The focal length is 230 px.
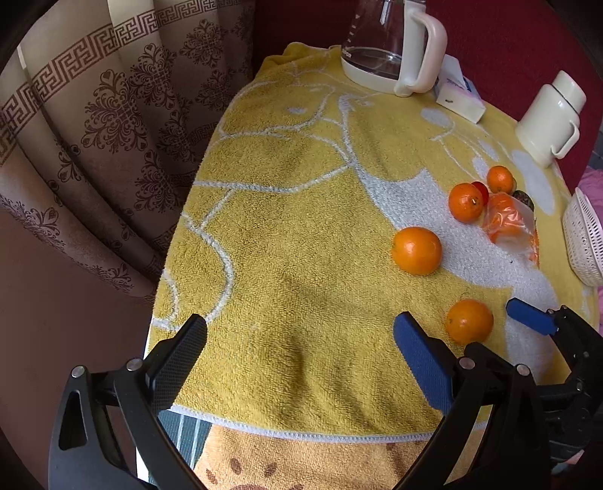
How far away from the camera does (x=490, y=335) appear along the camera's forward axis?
14.9 cm

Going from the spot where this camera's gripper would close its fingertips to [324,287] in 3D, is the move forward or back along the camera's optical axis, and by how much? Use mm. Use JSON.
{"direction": "forward", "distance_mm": 38}

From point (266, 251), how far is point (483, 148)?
0.348 metres

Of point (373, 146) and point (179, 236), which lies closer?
point (179, 236)

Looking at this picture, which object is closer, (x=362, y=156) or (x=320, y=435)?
(x=320, y=435)

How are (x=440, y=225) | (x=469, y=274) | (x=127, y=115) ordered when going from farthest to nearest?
(x=127, y=115), (x=440, y=225), (x=469, y=274)

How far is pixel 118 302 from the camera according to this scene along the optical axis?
370 mm

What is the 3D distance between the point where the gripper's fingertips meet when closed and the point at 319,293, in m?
0.038

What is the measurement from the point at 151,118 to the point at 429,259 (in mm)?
499

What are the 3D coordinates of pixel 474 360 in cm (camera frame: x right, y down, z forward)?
(6.8, 4.3, 6.3)

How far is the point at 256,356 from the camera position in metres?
0.138

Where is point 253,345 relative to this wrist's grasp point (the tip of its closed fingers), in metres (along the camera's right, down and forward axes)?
(-0.030, 0.028, 0.011)

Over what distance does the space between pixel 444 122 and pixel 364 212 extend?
24.3 centimetres

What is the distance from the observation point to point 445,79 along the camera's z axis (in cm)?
25.3

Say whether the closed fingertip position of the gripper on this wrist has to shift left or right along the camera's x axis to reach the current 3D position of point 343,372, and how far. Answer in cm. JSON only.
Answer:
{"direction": "right", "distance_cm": 3.1}

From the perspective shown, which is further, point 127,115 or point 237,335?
point 127,115

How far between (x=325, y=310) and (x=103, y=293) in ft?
1.462

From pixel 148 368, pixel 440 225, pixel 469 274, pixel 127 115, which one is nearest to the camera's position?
pixel 148 368

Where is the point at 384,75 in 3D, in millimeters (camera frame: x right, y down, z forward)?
(132, -266, 267)

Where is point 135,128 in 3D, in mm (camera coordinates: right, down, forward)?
(-239, -176, 243)

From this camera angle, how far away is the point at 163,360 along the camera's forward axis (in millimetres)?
68

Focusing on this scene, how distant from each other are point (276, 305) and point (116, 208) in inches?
13.59

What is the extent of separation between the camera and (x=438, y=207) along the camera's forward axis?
20.4 cm

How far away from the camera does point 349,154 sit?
22.0 centimetres

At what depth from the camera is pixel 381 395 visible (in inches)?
5.21

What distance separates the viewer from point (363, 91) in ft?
0.954

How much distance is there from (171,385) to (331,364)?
0.107 m
